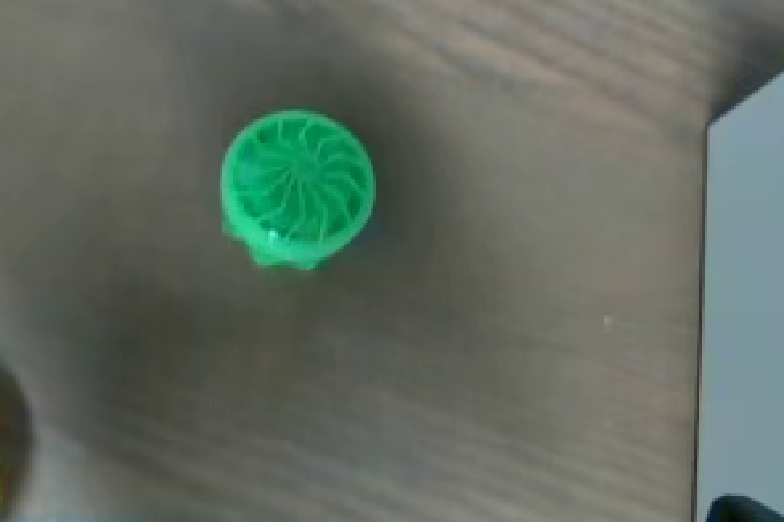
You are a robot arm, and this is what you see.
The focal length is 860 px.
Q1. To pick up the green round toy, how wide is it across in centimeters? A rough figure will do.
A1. 5 cm

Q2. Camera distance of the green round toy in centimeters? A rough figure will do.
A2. 29 cm

